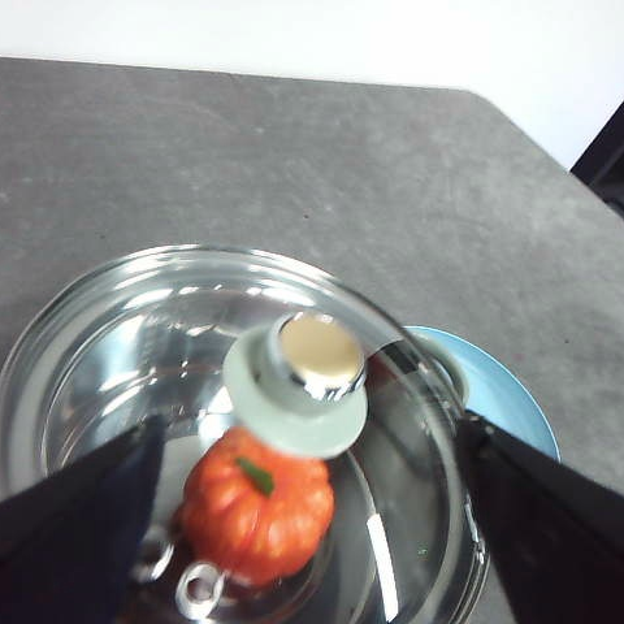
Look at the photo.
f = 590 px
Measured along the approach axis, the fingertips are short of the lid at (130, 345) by 19 centimeters.
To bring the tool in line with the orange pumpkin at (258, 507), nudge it left.
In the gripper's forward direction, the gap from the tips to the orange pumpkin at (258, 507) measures 13 centimeters.
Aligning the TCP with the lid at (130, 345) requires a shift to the left.
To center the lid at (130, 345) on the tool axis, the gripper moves 10 centimeters left and 6 centimeters down.
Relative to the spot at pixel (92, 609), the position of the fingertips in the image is higher.
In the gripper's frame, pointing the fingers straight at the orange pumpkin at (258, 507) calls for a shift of 3 centimeters left and 12 centimeters down.
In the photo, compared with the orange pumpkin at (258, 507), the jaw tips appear higher.
